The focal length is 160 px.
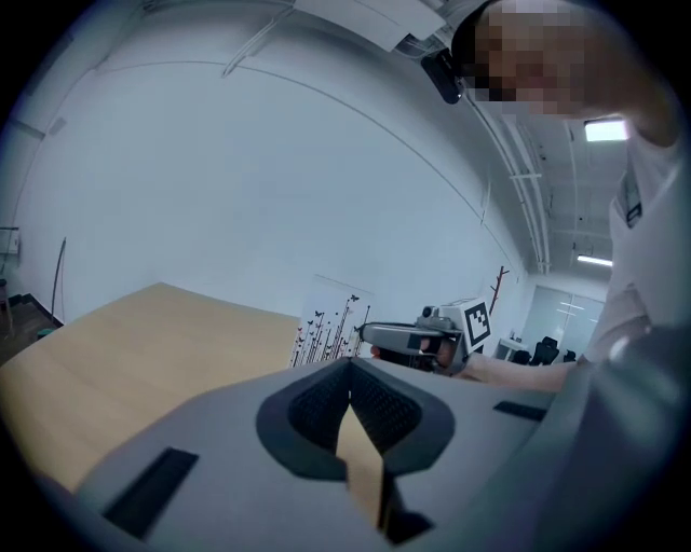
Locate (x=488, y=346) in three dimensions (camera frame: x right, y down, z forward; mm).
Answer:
(2357, 1161, 2034)

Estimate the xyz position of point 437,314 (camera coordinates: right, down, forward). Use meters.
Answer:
(0.151, 0.062, 0.240)

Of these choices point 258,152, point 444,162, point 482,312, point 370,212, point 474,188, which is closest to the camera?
point 482,312

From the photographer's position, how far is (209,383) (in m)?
0.277

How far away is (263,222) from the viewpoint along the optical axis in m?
0.739

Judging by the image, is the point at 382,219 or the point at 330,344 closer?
the point at 330,344

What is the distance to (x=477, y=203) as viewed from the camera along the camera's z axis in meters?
1.401

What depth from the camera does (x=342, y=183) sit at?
851 mm

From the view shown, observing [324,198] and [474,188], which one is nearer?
[324,198]

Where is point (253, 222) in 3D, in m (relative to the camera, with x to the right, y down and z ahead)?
(-0.448, -0.263, 0.719)

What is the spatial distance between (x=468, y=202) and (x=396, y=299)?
1.265 meters

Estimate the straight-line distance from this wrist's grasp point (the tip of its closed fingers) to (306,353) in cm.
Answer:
10.5

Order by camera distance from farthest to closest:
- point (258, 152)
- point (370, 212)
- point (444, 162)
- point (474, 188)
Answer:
1. point (474, 188)
2. point (444, 162)
3. point (370, 212)
4. point (258, 152)

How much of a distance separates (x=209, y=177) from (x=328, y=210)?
2.105 ft

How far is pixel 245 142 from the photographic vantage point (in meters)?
0.617

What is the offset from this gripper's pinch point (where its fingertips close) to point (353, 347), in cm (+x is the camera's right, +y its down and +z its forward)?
(0.4, 4.0, 9.1)

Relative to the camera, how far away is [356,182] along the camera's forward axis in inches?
34.63

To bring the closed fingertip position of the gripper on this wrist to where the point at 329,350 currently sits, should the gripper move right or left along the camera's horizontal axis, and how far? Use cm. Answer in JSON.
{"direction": "left", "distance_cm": 2.6}

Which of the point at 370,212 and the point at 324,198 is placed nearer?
the point at 324,198

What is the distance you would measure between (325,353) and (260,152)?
0.953 m

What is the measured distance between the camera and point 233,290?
0.735 m

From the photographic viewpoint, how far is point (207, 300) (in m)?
0.641

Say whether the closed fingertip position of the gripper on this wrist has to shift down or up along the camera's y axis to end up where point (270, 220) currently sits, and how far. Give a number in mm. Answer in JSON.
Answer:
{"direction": "up", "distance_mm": 331}

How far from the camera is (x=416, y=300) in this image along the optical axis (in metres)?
1.216

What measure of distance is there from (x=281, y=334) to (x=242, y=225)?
1.800 ft

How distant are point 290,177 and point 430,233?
1.045 m

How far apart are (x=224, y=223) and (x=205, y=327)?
49.1cm
